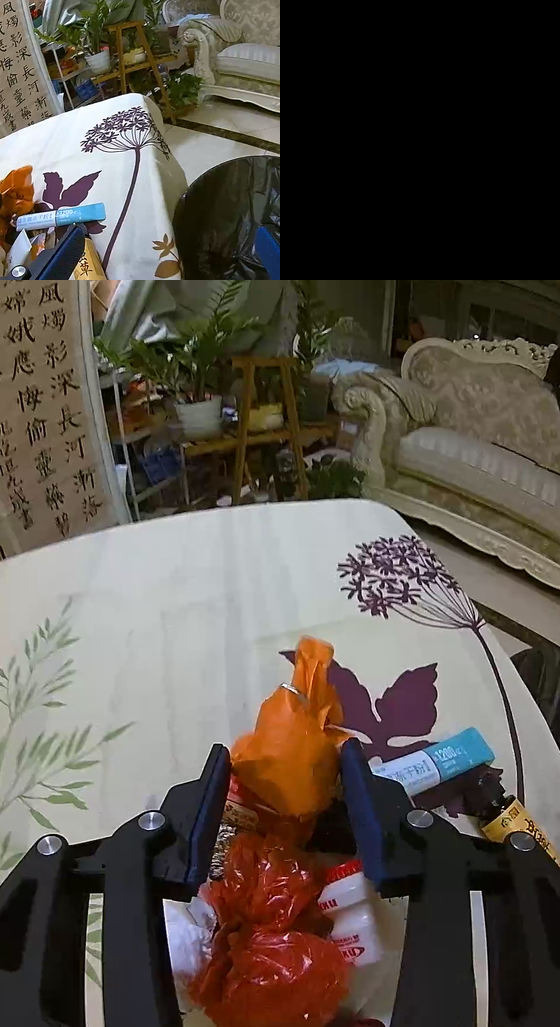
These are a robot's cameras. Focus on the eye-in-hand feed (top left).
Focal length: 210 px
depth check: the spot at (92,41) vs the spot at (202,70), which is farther the spot at (202,70)
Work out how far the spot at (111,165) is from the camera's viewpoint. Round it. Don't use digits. twenty-five centimetres
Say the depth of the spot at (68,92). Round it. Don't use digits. one hundred thirty-five centimetres
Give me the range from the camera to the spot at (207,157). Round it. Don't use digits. one hundred thirteen centimetres
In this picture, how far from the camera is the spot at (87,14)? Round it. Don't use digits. one hundred five centimetres
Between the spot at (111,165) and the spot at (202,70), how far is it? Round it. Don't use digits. one hundred forty-five centimetres
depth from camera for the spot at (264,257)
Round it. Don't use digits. eight centimetres
